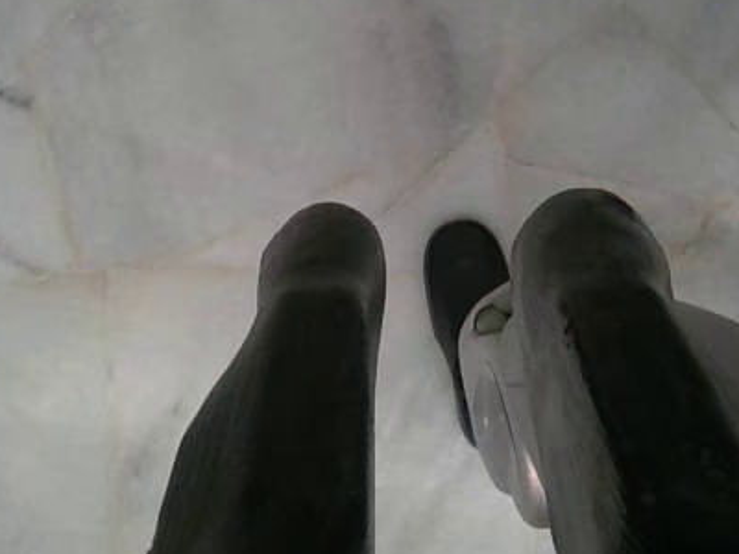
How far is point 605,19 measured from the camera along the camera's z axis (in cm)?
57.0

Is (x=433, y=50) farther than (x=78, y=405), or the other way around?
(x=78, y=405)

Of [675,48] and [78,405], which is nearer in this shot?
[675,48]

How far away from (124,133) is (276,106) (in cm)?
12.6

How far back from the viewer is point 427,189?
60.0 cm

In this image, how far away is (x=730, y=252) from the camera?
0.594 m

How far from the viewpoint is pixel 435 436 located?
2.075 feet

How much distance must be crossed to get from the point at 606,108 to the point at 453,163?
12.9 cm

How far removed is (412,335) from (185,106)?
0.261 metres

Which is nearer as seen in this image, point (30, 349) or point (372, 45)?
point (372, 45)

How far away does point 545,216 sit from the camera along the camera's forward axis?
101 millimetres

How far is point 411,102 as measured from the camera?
1.935 feet

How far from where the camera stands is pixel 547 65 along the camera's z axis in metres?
0.578

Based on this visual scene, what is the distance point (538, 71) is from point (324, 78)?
170 millimetres

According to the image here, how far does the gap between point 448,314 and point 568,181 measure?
0.143 m

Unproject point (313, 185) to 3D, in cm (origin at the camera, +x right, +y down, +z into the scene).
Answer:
(-4.5, -7.4, 60.6)

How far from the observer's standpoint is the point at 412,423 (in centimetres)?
63.2

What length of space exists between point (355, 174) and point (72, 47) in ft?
0.823

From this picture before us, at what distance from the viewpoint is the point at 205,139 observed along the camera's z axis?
60.5 cm

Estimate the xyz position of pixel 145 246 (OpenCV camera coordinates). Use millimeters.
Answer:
(-183, -26, 622)

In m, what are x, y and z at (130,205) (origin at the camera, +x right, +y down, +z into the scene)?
(-0.195, -0.059, 0.618)
